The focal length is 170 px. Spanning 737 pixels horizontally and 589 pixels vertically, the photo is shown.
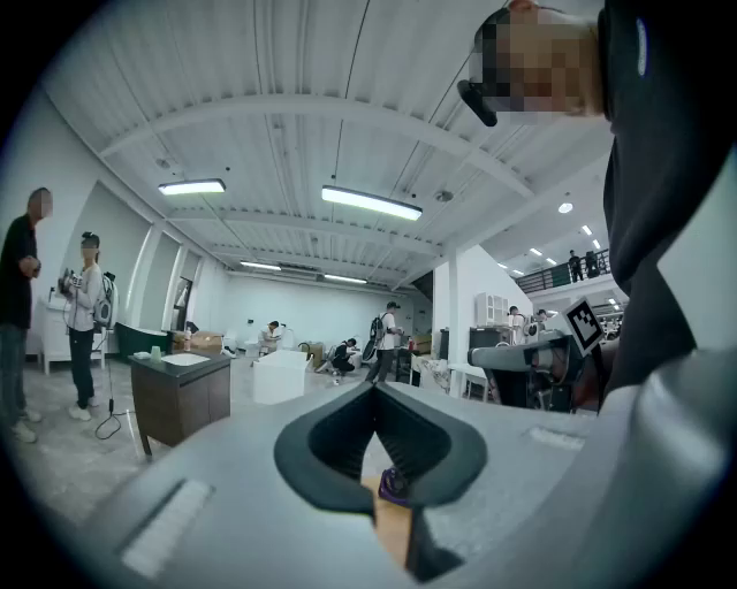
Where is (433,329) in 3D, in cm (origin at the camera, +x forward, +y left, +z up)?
(330.6, -128.6, -66.0)

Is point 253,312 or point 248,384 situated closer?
point 248,384

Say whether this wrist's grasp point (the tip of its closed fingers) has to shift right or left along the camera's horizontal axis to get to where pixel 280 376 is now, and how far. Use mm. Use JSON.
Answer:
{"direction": "left", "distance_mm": 1173}

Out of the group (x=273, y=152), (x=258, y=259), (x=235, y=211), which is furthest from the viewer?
(x=258, y=259)

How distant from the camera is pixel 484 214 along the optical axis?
2023 mm

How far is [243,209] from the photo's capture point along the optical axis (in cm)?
234.5

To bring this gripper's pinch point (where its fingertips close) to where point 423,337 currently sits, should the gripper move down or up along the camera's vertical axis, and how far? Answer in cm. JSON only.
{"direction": "down", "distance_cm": 85.3}

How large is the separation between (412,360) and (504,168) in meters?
2.818

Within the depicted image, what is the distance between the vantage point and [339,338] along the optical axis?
4.923 meters

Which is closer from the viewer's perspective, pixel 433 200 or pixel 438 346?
pixel 433 200

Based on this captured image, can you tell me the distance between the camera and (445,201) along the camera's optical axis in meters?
1.529

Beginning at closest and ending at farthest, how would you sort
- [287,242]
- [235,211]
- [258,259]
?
[235,211], [287,242], [258,259]

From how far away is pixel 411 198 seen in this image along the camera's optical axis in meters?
2.018

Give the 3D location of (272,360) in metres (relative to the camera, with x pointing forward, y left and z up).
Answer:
(2.308, 1.439, -0.958)

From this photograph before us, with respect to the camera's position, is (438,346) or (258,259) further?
(258,259)

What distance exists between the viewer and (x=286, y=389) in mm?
2008

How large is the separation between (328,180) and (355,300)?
377.0 centimetres

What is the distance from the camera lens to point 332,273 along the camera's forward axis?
15.507ft

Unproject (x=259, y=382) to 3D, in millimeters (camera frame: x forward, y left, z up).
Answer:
(1937, 1444, -1140)

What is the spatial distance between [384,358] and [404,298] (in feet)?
9.116

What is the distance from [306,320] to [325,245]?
234.6cm

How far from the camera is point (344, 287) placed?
4.988 metres

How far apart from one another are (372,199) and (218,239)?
4050 mm

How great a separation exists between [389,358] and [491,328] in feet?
6.073

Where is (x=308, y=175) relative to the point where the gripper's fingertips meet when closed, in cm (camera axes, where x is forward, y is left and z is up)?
(165.6, 73.6, 150.8)

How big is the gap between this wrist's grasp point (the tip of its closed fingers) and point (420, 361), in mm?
2669

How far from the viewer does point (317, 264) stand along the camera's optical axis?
4.204m
